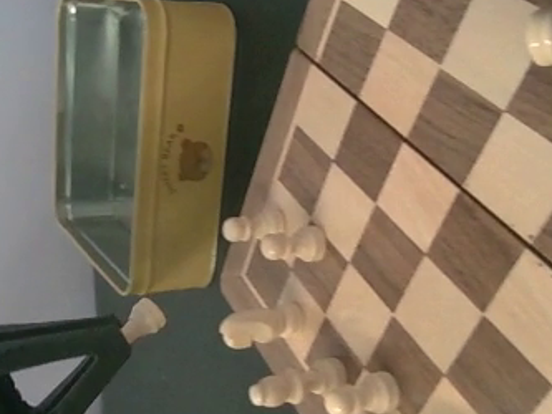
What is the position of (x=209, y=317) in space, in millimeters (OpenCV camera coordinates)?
(-45, 74, 431)

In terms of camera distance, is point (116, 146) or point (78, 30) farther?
point (116, 146)

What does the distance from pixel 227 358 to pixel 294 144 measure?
174 millimetres

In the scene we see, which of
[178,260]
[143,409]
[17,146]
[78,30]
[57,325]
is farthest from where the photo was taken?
[17,146]

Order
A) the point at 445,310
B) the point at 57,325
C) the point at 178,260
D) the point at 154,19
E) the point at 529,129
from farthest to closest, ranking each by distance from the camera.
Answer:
the point at 178,260, the point at 154,19, the point at 57,325, the point at 445,310, the point at 529,129

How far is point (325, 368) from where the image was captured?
0.273 meters

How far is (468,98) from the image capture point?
21.6cm

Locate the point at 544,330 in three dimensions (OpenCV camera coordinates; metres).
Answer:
(0.079, 0.037, 0.196)

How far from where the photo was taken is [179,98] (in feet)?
1.223

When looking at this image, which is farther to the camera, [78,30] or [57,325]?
[78,30]

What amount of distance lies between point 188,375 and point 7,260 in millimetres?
304

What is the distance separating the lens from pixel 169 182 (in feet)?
1.262

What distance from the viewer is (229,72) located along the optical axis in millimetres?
387

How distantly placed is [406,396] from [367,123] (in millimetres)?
105

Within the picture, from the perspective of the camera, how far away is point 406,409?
0.246m

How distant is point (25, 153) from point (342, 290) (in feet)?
1.654

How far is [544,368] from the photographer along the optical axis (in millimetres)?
196

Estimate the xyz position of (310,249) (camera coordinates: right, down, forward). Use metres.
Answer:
(0.014, 0.018, 0.277)

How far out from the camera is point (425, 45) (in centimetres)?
23.0

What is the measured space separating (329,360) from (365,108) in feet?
0.350

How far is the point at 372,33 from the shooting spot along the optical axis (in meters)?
0.252

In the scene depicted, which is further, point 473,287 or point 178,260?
point 178,260

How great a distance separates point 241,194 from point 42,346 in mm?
162
